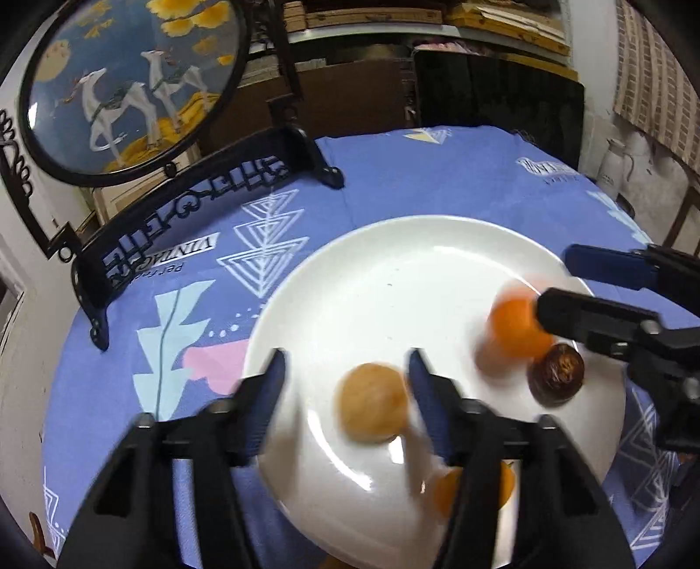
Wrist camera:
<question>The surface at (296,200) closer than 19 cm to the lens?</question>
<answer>No.</answer>
